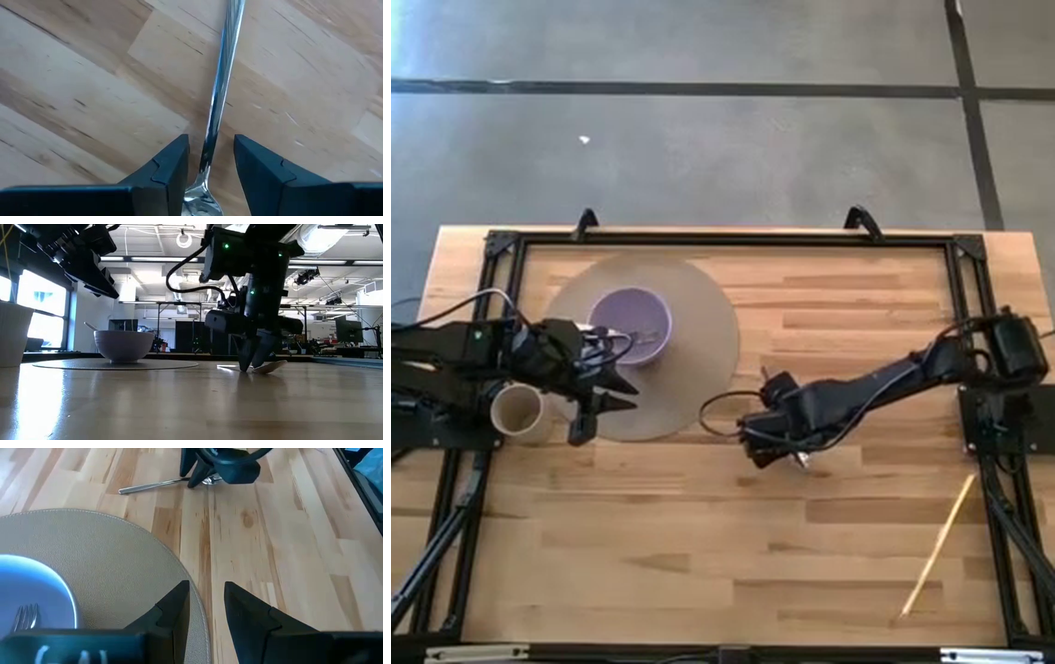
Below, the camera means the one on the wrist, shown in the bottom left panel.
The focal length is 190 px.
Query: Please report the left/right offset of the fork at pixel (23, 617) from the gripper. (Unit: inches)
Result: left 7.5
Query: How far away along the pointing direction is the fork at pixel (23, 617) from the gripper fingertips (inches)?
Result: 2.9
